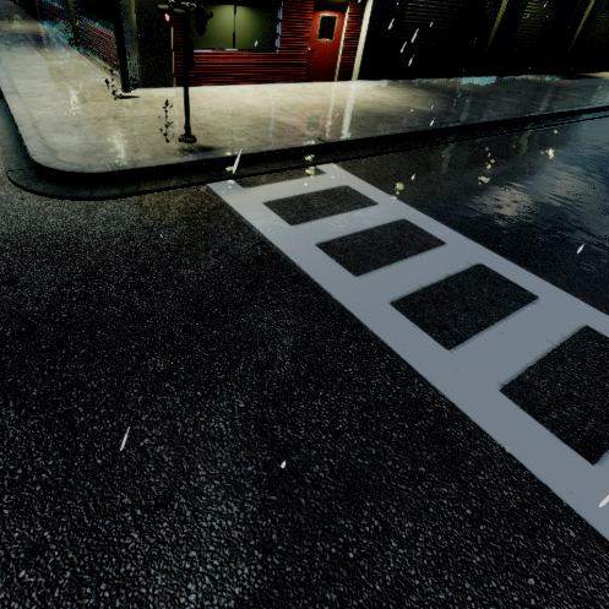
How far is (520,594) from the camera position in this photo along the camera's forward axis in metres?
2.68

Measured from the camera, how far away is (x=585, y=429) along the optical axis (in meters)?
3.75

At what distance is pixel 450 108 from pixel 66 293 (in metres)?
12.4

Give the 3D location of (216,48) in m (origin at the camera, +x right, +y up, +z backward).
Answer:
(-2.59, 7.50, -10.71)

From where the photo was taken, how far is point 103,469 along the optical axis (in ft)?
9.08

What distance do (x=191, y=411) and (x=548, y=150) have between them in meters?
11.7

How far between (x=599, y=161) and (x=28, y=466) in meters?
13.2

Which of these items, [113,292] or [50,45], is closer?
[113,292]

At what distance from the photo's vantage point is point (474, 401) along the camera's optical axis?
3.79m

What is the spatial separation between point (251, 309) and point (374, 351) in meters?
1.35

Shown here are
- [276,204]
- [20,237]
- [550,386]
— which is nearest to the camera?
[550,386]

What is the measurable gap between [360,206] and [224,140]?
3.16 meters

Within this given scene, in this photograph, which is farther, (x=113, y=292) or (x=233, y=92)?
(x=233, y=92)

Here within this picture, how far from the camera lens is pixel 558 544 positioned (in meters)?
2.96

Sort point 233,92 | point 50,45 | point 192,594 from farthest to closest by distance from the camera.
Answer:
point 50,45 > point 233,92 > point 192,594

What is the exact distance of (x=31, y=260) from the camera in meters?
4.33

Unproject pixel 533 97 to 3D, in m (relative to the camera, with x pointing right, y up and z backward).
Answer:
(8.91, 8.17, -15.54)

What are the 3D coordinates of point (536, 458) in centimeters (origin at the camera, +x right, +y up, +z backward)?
(184, -122, -344)

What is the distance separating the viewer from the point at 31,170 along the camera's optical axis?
19.2ft

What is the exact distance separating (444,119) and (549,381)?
924 cm

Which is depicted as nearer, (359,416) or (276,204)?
(359,416)

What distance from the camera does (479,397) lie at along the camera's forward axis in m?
3.83

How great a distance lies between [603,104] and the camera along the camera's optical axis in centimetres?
1577
